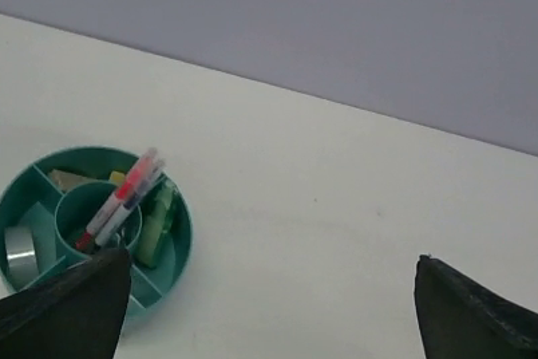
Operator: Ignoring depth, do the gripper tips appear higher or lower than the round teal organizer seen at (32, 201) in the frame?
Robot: lower
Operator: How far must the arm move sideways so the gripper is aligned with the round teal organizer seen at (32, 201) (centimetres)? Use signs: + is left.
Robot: 20.3
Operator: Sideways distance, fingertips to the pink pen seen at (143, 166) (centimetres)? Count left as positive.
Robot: 10.0
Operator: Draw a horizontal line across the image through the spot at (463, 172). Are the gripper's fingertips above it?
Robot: no
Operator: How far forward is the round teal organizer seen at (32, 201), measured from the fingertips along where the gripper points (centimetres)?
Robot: 18.7
